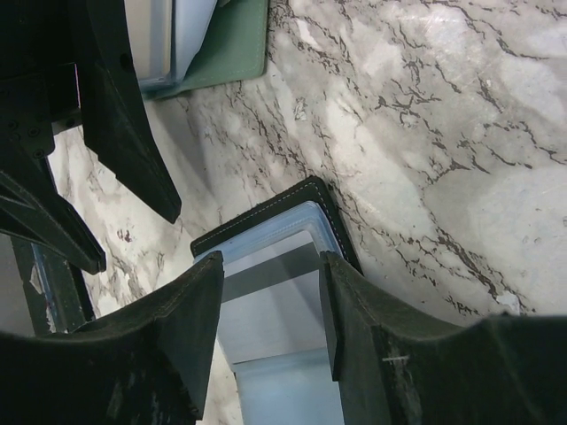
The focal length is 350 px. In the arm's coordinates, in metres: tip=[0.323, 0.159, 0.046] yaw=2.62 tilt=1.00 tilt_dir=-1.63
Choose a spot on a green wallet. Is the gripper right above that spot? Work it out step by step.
Green wallet: pixel (231, 55)
Spot straight below the gripper: (299, 254)
Offset right in the image ≈ -0.045 m
Offset up in the image ≈ 0.108 m
Image right, in the arm's axes = (cos(yaw), sin(yaw)) = (cos(2.62), sin(2.62)) = (-0.867, 0.498)
Image up, in the arm's axes = (-sin(yaw), cos(yaw)) = (-0.498, -0.867)
Move = offset right × image right + offset up × image up = -0.045 × (-0.867, 0.498) + 0.108 × (-0.498, -0.867) = (-0.015, -0.116) m
Target = tip + move = (0.323, 0.159) + (-0.015, -0.116) = (0.308, 0.043) m
Distance to move = √((-0.015)² + (-0.116)²) = 0.117 m
Lined up (within 0.02 m)? 0.117 ≥ 0.02, so no
